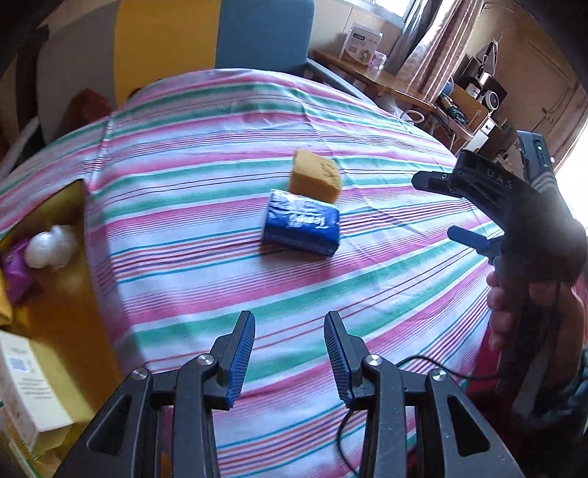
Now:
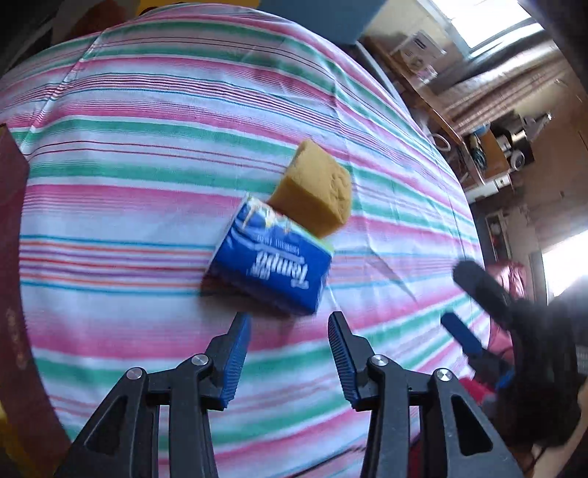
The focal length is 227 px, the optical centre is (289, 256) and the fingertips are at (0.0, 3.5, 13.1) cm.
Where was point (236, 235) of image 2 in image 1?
[274, 210]
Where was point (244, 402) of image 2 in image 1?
[296, 330]
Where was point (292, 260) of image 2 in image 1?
[314, 215]
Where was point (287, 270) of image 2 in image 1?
[312, 221]
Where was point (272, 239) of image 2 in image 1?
[297, 207]
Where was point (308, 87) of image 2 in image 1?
[284, 114]
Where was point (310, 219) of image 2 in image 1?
[317, 194]
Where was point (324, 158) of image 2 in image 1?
[313, 157]
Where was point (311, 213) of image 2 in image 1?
[316, 190]
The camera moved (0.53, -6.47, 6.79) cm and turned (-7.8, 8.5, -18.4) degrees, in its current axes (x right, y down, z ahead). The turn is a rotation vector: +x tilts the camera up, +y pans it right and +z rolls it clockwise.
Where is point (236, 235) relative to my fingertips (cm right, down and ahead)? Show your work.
Match in image 1: (274, 210)
Lens distortion: small
With the camera's turn undone = (274, 210) rotated by (7.8, -8.5, 18.4) degrees = (260, 168)
Disparity in y = 168 - 235 = -67 px
Pixels from centre = 168 - 256 = -88 px
Depth = (focal length * move down - pixels from centre * move ahead) / disparity = (227 * (-6.47) - (-88) * 6.79) / (-67) = (-1468.69 - (-597.52)) / (-67) = -871.17 / (-67) = 13.0 cm
Right of the camera = (x - centre x) * depth / focal length = (236 - 289) * 13.0 / 227 = -3.0 cm
Down from the camera = (y - centre y) * depth / focal length = (235 - 256) * 13.0 / 227 = -1.2 cm
Offset = (right, down, depth) - fingertips = (-3.0, -1.2, 13.0) - (0.0, 3.5, 13.1) = (-3.0, -4.7, -0.1) cm
Between the fingers? no
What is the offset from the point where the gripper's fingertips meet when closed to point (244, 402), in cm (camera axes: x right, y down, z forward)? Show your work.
Match in image 1: (296, 330)
Lens distortion: too large to triangulate
Estimated depth ≈ 12.3 cm
Right of the camera ≈ -2.9 cm
Down from the camera ≈ 9.5 cm
Offset = (right, down, depth) - fingertips = (-2.9, 9.5, 12.3) - (0.0, 3.5, 13.1) = (-2.9, 6.0, -0.8) cm
Between the fingers? no
